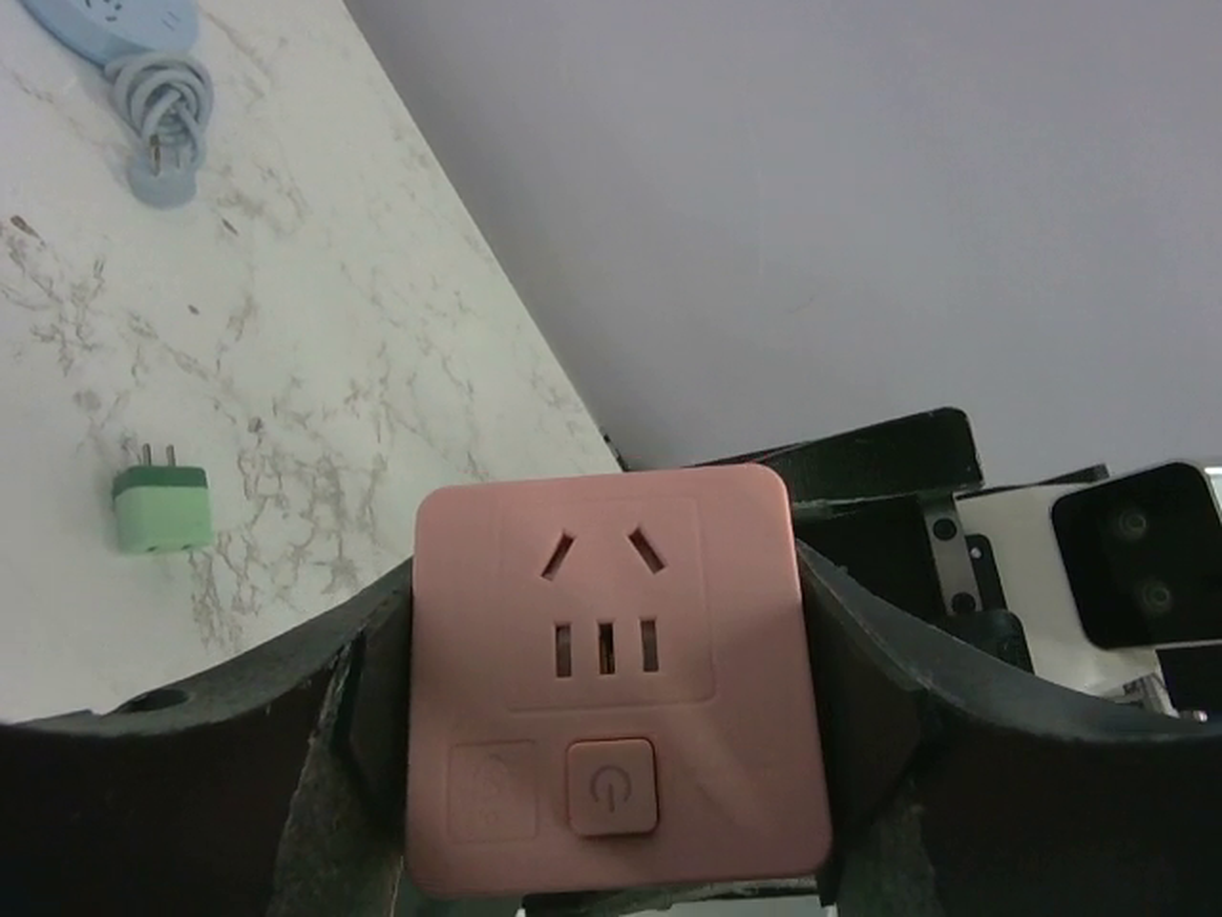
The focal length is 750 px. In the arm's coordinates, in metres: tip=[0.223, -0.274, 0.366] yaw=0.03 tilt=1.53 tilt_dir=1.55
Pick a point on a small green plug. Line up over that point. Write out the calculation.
Small green plug: at (159, 512)
Going straight down, the gripper lands at: (24, 800)
Offset right in the image ≈ -0.004 m
Offset up in the image ≈ 0.138 m
Image right, in the arm's axes = (cos(yaw), sin(yaw)) = (cos(0.03), sin(0.03)) = (1.000, 0.030)
Image up, in the arm's axes = (-sin(yaw), cos(yaw)) = (-0.030, 1.000)
Move = offset right × image right + offset up × image up = -0.004 × (1.000, 0.030) + 0.138 × (-0.030, 1.000) = (-0.008, 0.138) m
Goal = tip + move = (0.223, -0.274) + (-0.008, 0.138) = (0.215, -0.136) m
Distance to move = √((-0.008)² + 0.138²) = 0.138 m
Lined up to begin with (within 0.02 m)? 0.138 ≥ 0.02, so no
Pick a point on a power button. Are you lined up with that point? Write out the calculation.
Power button: at (611, 788)
Going straight down, the gripper lands at: (24, 800)
Offset right in the image ≈ -0.022 m (measured parallel to the ground, though from here the point appears right of the landing spot)
Offset up in the image ≈ -0.050 m
Image right, in the arm's axes = (cos(yaw), sin(yaw)) = (cos(0.03), sin(0.03)) = (1.000, 0.030)
Image up, in the arm's axes = (-sin(yaw), cos(yaw)) = (-0.030, 1.000)
Move = offset right × image right + offset up × image up = -0.022 × (1.000, 0.030) + (-0.050) × (-0.030, 1.000) = (-0.020, -0.051) m
Goal = tip + move = (0.223, -0.274) + (-0.020, -0.051) = (0.203, -0.325) m
Distance to move = √((-0.020)² + (-0.051)²) = 0.055 m
Lined up (within 0.02 m)? 0.055 ≥ 0.02, so no
